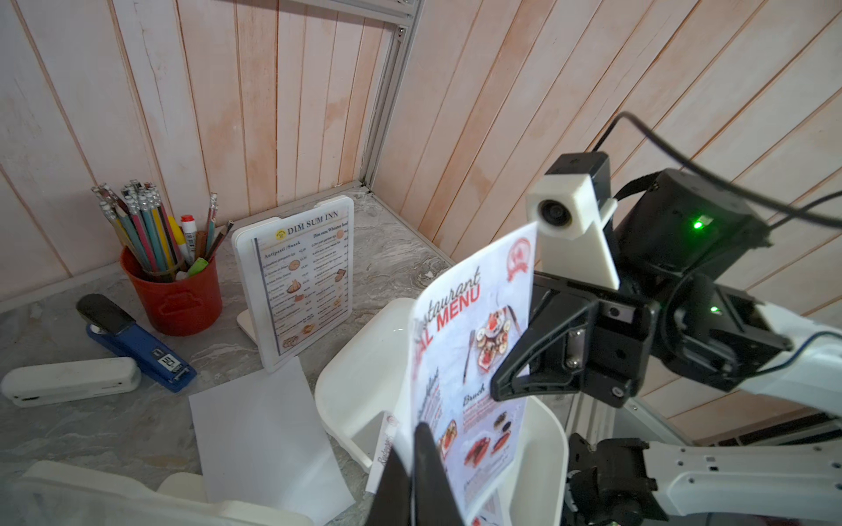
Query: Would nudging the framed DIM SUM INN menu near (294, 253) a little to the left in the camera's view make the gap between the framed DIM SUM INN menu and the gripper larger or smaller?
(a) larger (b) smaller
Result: a
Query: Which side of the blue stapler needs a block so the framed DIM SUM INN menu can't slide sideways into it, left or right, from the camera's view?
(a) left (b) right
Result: b
